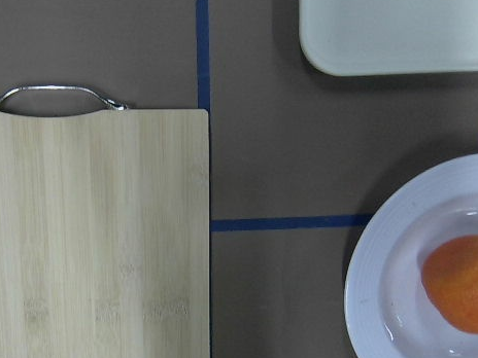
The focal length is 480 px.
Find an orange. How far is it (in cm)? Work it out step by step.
Position in the image: (463, 273)
Endpoints: (463, 237), (463, 330)
Apparent size = 330 - 237 = 93 px
Physical size ≈ 7.4 cm
Distance from the camera = focal length · physical size / apparent size = 480 · 7.4 / 93 = 38.2 cm
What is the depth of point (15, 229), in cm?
37.7
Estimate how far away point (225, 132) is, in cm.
38.3
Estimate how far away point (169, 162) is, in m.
0.38
